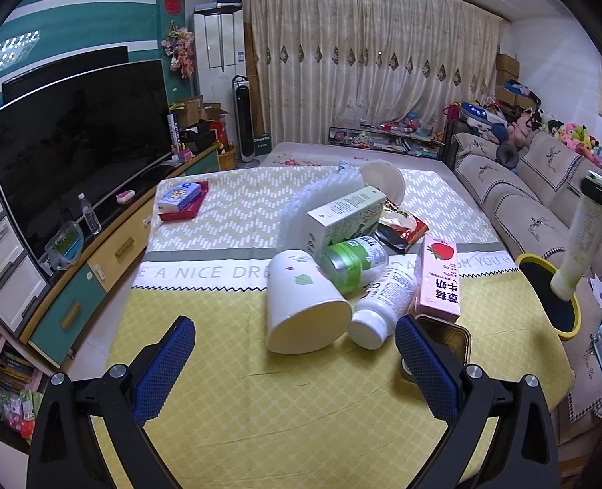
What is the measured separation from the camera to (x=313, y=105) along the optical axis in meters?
2.52

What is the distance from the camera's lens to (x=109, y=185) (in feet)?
3.96

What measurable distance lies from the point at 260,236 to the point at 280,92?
2.74 m

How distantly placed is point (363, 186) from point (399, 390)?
25.4 centimetres

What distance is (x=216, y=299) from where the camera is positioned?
26.6 cm

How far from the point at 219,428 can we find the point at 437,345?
0.604 ft

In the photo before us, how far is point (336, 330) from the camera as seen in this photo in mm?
208

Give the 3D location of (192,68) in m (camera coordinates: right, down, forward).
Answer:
(-1.020, -1.711, 1.756)

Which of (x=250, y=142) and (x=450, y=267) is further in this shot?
(x=250, y=142)

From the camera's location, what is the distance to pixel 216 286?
281 mm

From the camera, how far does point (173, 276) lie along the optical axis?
29.0 cm

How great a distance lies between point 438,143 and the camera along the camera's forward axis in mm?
2227

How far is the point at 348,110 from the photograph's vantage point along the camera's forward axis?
2.56 metres

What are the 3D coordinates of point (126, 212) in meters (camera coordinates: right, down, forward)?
(-0.979, -0.188, 1.128)

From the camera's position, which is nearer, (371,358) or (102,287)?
(371,358)

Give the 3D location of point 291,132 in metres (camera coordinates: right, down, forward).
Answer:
(-0.106, -1.340, 2.740)

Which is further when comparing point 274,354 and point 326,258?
point 326,258

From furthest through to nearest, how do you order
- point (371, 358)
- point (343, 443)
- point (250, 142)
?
1. point (250, 142)
2. point (371, 358)
3. point (343, 443)

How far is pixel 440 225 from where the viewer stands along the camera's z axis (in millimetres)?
382

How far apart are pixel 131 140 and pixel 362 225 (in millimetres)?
1758

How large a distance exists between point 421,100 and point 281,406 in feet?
10.19

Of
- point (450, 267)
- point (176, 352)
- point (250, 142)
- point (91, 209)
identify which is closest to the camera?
point (176, 352)

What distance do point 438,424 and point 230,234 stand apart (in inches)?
14.06
